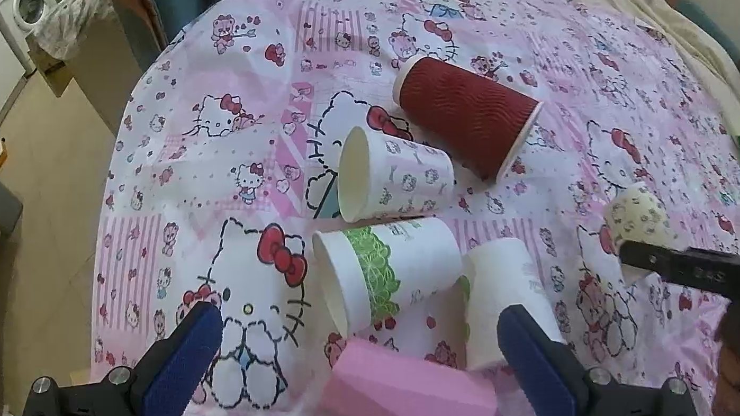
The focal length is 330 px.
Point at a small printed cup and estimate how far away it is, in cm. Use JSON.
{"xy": [376, 270], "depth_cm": 17.7}
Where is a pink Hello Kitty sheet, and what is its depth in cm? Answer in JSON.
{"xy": [231, 134], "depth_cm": 27.5}
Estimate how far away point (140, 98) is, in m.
0.264
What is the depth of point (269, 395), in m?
0.189
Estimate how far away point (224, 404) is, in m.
0.176
